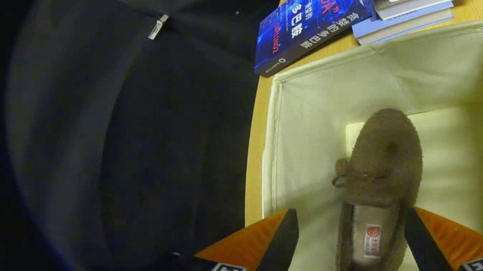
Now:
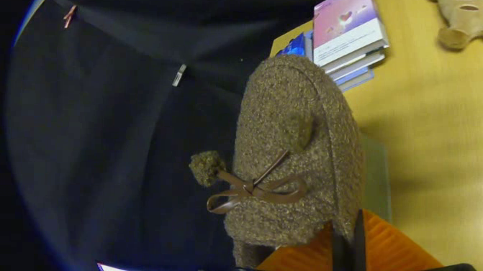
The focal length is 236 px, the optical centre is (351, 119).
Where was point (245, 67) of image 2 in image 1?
[241, 20]
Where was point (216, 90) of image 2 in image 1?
[202, 48]
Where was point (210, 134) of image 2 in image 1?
[190, 102]
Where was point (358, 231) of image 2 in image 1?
on the gripper
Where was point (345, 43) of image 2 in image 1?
out of view
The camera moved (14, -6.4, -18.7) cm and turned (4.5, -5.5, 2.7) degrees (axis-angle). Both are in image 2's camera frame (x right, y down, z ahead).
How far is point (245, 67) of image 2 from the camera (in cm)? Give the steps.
Match in image 1: (241, 20)
Lens distortion: too large to triangulate
Estimated depth ≈ 103.7 cm
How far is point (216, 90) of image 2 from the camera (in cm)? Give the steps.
Match in image 1: (202, 48)
Lens distortion: too large to triangulate
Estimated depth ≈ 97.3 cm
